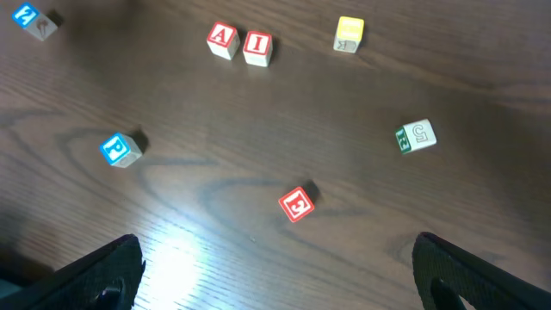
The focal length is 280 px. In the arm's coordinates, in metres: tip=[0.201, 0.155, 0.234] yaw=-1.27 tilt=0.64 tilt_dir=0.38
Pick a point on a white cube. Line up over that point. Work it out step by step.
White cube: at (256, 48)
Where the gripper would land: (286, 225)
Error right in the image ~ -0.034 m
Error up in the image ~ 0.214 m
Image right, in the arm's axes = (cos(yaw), sin(yaw)) = (cos(-1.27), sin(-1.27)) = (0.296, -0.955)
Image up, in the arm's axes = (-sin(yaw), cos(yaw)) = (0.955, 0.296)
Move = error right * image right + error up * image up = -0.034 * (0.296, -0.955) + 0.214 * (0.955, 0.296) = (0.194, 0.096) m
Target = tip + move = (0.201, 0.155) + (0.194, 0.096) = (0.395, 0.251) m
Length of the move = sqrt(0.194**2 + 0.096**2) = 0.216 m
Lined up before moving (within 0.02 m)? 0.216 >= 0.02, so no
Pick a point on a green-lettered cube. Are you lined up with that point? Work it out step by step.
Green-lettered cube: at (416, 137)
Where the gripper would land: (286, 225)
Error right in the image ~ 0.149 m
Error up in the image ~ 0.099 m
Image right, in the arm's axes = (cos(yaw), sin(yaw)) = (cos(-1.27), sin(-1.27)) = (0.296, -0.955)
Image up, in the arm's axes = (-sin(yaw), cos(yaw)) = (0.955, 0.296)
Move = error right * image right + error up * image up = 0.149 * (0.296, -0.955) + 0.099 * (0.955, 0.296) = (0.139, -0.113) m
Target = tip + move = (0.201, 0.155) + (0.139, -0.113) = (0.340, 0.042) m
Length of the move = sqrt(0.139**2 + (-0.113)**2) = 0.179 m
Lined up (within 0.02 m)? 0.179 >= 0.02, so no
